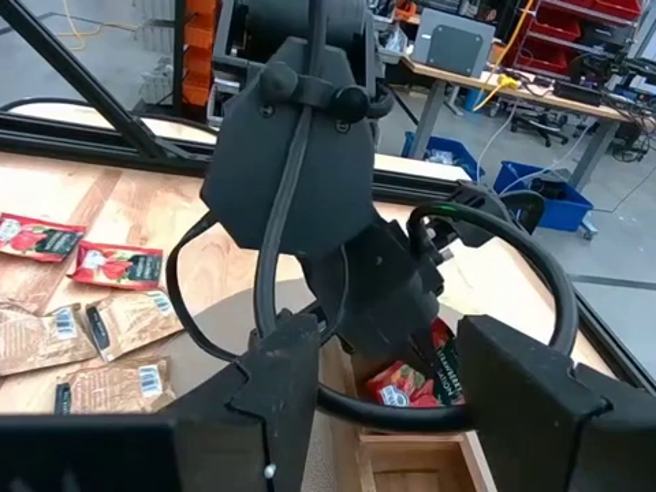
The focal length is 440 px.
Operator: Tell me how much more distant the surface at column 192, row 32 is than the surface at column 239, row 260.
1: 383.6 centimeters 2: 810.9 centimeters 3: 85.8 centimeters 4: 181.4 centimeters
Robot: 4
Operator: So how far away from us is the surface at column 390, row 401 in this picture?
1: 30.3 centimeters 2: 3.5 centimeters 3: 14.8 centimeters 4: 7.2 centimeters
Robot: 1
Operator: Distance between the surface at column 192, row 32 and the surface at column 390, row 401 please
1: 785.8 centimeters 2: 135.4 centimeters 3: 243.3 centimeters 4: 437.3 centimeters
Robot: 3
